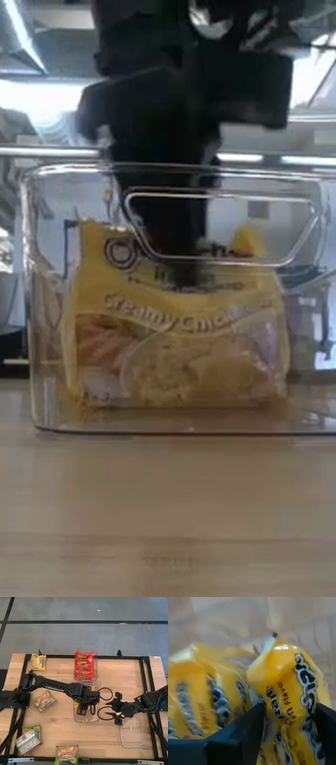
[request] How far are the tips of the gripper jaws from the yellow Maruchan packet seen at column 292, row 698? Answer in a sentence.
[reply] The yellow Maruchan packet seen at column 292, row 698 is 19 millimeters away.
